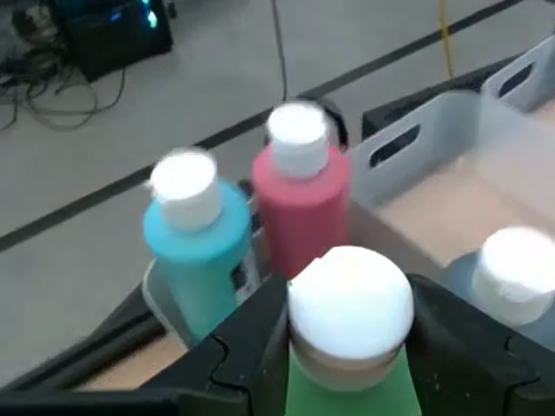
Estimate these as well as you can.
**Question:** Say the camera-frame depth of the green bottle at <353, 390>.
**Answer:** approximately 9.8 centimeters

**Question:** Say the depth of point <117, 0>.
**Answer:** approximately 208.3 centimeters

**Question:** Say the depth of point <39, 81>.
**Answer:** approximately 223.9 centimeters

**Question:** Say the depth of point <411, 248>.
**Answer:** approximately 26.2 centimeters

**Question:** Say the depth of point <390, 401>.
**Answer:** approximately 10.5 centimeters

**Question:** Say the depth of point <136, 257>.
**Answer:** approximately 146.8 centimeters

